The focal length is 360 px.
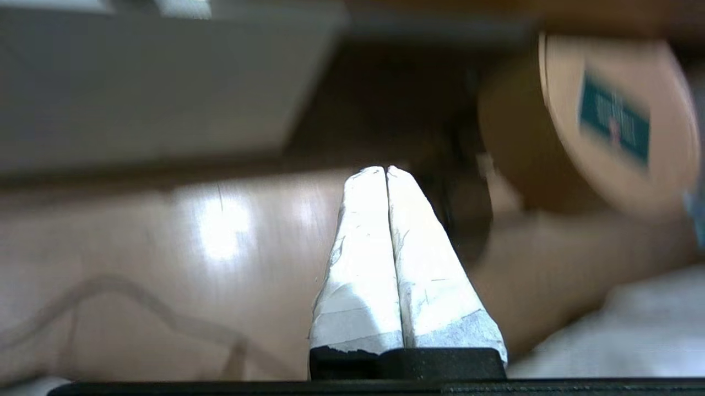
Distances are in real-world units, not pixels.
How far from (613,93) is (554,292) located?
0.845 m

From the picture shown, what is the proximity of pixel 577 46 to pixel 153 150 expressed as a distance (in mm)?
860

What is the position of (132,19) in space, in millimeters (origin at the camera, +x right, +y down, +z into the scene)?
(-235, -192, 374)

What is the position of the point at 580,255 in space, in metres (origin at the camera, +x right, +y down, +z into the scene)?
(0.870, 0.214, 1.345)

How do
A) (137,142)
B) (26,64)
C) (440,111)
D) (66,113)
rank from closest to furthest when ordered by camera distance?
(26,64) < (66,113) < (137,142) < (440,111)

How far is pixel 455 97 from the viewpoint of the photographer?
1237mm

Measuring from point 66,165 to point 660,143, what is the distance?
119.9cm

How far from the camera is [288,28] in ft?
1.464

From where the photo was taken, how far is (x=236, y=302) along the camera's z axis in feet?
2.795

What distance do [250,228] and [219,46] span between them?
533mm

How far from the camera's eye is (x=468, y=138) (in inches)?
47.94

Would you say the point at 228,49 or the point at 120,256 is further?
the point at 120,256

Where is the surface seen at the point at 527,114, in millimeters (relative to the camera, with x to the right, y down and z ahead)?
(300, -147, 607)

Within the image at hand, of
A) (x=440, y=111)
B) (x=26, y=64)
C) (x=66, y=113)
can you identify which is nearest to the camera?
(x=26, y=64)

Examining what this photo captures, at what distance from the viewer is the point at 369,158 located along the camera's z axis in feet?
3.478

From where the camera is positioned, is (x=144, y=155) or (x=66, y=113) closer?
(x=66, y=113)

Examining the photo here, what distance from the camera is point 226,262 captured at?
0.864 metres

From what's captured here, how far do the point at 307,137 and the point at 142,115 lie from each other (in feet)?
1.576

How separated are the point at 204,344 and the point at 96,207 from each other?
39.5cm

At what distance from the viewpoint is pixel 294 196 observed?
0.960 metres

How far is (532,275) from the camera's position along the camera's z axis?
1266 millimetres

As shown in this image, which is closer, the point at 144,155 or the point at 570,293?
the point at 144,155

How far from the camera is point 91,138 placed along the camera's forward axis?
2.060 ft
